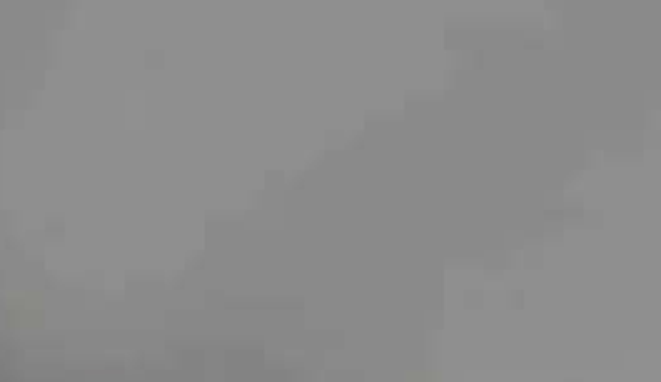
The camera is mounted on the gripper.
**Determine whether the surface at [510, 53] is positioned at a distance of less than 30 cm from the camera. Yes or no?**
no

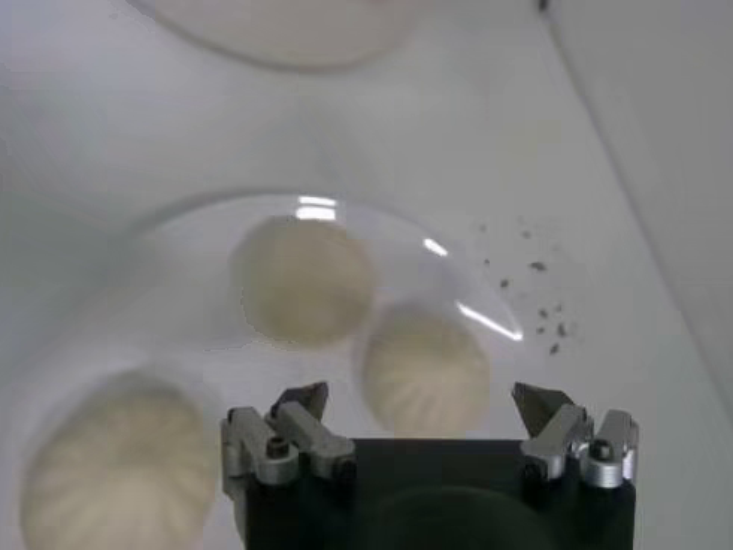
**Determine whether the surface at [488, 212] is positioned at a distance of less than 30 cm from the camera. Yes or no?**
no

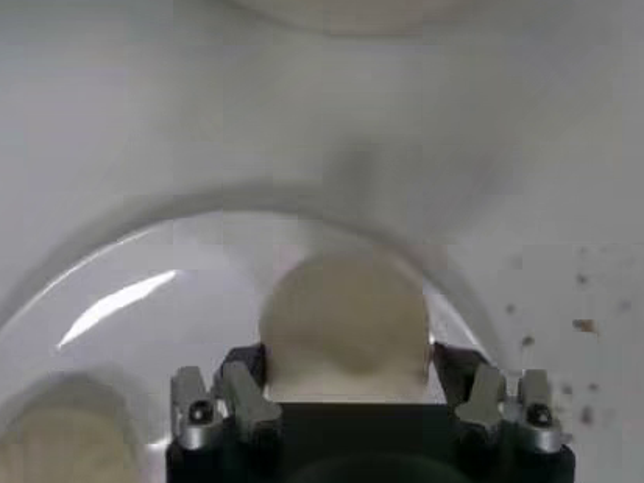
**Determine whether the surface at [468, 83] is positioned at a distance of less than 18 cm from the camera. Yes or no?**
no

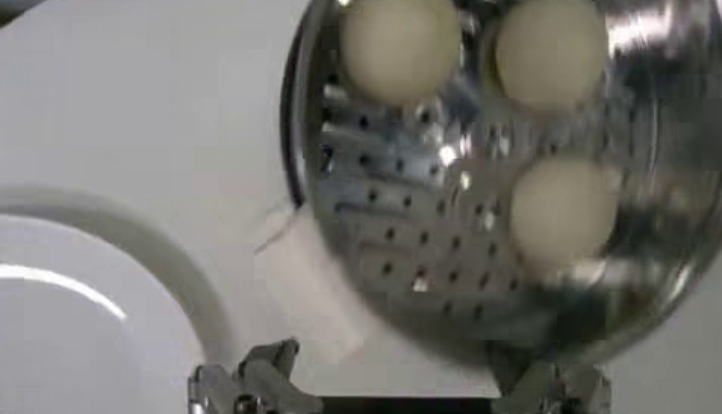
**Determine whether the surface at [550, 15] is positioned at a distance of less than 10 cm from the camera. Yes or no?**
no

